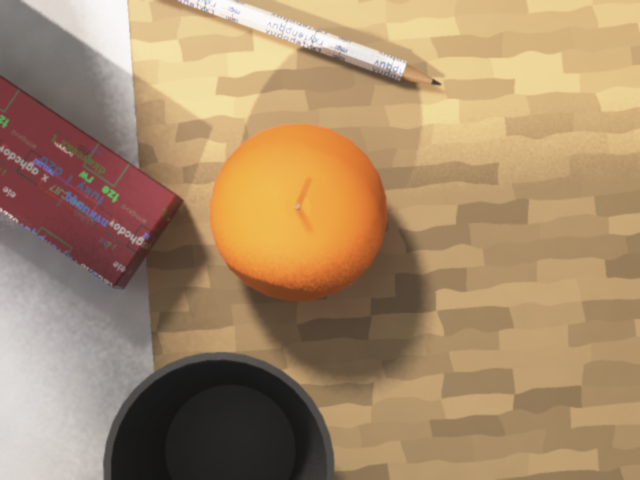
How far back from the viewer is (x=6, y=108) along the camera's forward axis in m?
0.680

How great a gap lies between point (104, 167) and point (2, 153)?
0.044 metres

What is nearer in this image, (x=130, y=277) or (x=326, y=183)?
(x=326, y=183)

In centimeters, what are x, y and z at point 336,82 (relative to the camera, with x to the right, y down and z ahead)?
(0.7, -7.1, 71.8)

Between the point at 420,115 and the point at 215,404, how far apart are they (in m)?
0.158

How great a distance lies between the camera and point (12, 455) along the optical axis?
70.9 centimetres

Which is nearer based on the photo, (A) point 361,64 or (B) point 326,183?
(B) point 326,183

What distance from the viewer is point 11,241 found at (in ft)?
2.341

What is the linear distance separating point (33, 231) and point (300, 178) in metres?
0.120

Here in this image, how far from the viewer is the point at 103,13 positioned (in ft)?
2.356

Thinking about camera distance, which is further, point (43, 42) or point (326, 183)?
point (43, 42)

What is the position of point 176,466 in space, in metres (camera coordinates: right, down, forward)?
(-0.063, 0.100, 0.705)

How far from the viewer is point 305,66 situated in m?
0.718

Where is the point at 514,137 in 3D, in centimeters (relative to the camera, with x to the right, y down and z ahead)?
(8.7, -4.6, 71.7)

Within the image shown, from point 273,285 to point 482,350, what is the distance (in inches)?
4.32

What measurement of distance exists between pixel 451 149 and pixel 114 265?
0.160 metres

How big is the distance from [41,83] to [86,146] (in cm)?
5.5

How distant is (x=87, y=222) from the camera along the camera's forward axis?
678mm

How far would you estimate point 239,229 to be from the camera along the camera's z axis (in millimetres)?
653

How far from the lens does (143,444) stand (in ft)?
2.195

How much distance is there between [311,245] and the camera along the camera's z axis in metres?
0.647
